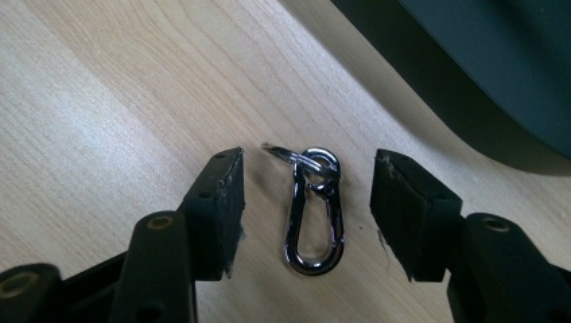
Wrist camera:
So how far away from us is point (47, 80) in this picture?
about 10.9 cm
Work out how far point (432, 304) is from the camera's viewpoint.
about 11.9 cm
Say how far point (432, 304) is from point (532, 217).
about 5.7 cm
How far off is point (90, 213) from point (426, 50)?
about 13.3 cm
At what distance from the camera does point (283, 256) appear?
about 11.5 cm
